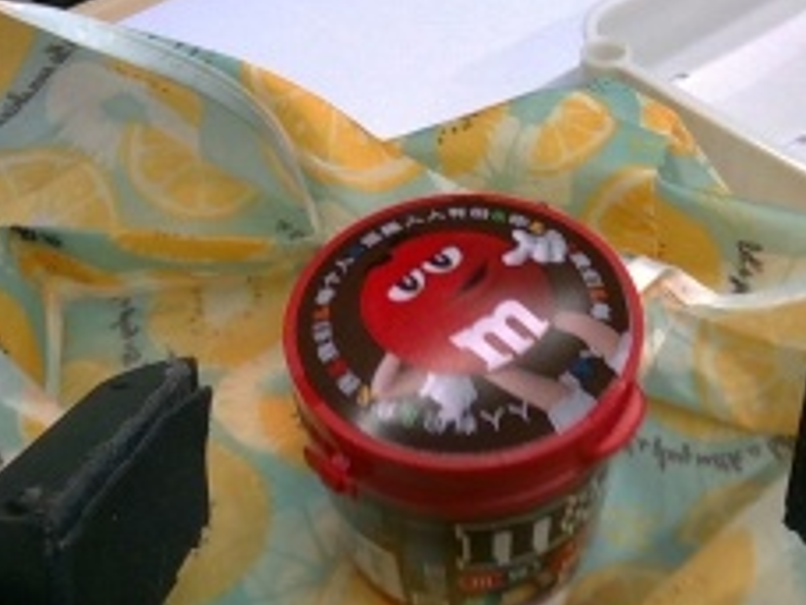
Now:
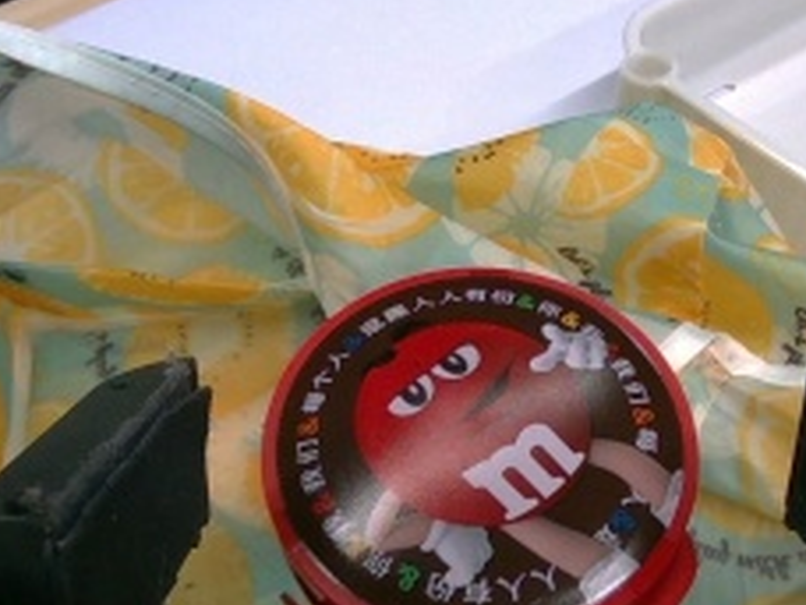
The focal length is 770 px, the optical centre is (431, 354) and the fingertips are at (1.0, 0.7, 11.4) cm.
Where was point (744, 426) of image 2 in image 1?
[698, 346]
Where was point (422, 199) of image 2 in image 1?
[409, 156]
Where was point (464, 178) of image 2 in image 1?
[446, 148]
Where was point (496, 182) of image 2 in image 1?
[474, 149]
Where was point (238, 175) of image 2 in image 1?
[249, 139]
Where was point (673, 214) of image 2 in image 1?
[627, 164]
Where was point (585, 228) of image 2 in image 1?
[552, 183]
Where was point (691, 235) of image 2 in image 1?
[643, 181]
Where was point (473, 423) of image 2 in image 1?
[458, 302]
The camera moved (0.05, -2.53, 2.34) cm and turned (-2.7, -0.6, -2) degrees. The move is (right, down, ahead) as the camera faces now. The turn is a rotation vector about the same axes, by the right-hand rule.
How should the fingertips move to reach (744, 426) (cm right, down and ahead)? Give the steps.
In image 1: (698, 346)
Lens distortion: small
With the camera's turn undone = (698, 346) rotated by (2.7, 0.6, 2) degrees = (708, 319)
Shift in y = 319 - 426 = -107 px
Pixels from centre = 319 - 354 = -35 px
Depth = (focal length · move down - pixels from centre · move ahead) / shift = (770 · (-2.53) - (-35) · 2.34) / (-107) = (-1948.1 - (-81.9)) / (-107) = -1866.2 / (-107) = 17.4 cm
Right of the camera = (x - centre x) · depth / focal length = (744 - 431) · 17.4 / 770 = 7.1 cm
Down from the camera = (y - centre y) · depth / focal length = (426 - 354) · 17.4 / 770 = 1.6 cm
From the fingertips = (right, down, depth) - fingertips = (7.1, 1.6, 17.4) - (1.0, 0.7, 11.4) = (6.1, 0.9, 6.0) cm
Would closing now pinch that exact spot? no
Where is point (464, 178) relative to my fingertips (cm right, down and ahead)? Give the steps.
In image 1: (446, 148)
Lens distortion: small
With the camera's turn undone = (446, 148) rotated by (2.7, 0.6, 2) degrees = (462, 109)
Shift in y = 109 - 178 = -69 px
Pixels from centre = 109 - 354 = -245 px
Depth = (focal length · move down - pixels from centre · move ahead) / shift = (770 · (-2.53) - (-245) · 2.34) / (-69) = (-1948.1 - (-573.3)) / (-69) = -1374.8 / (-69) = 19.9 cm
Right of the camera = (x - centre x) · depth / focal length = (464 - 431) · 19.9 / 770 = 0.9 cm
Down from the camera = (y - centre y) · depth / focal length = (178 - 354) · 19.9 / 770 = -4.5 cm
From the fingertips = (right, down, depth) - fingertips = (0.9, -4.5, 19.9) - (1.0, 0.7, 11.4) = (-0.1, -5.2, 8.5) cm
Would closing now pinch that exact spot? no
